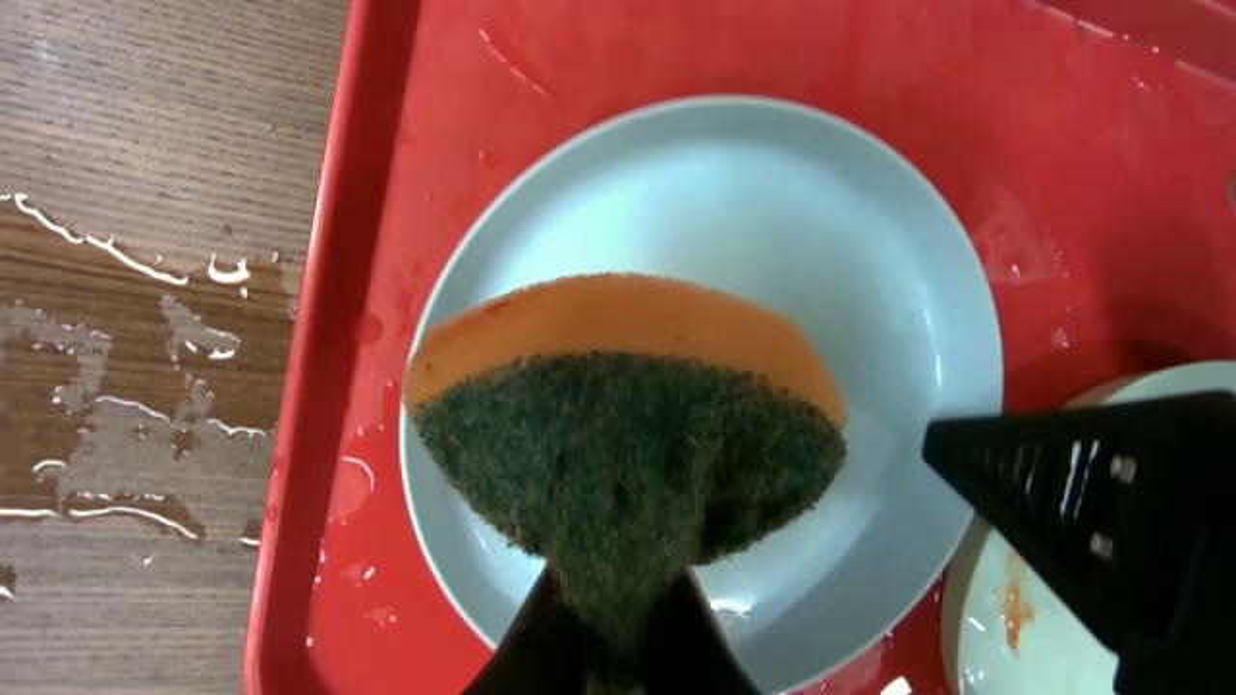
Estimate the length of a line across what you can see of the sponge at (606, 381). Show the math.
Physical size: about 4.6 cm
Edge pixels: (535, 285), (732, 553)
Size in pixels = sqrt((732 - 535)^2 + (553 - 285)^2) = 333 px
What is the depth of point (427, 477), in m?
0.184
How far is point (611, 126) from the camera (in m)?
0.174
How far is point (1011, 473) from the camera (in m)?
0.189
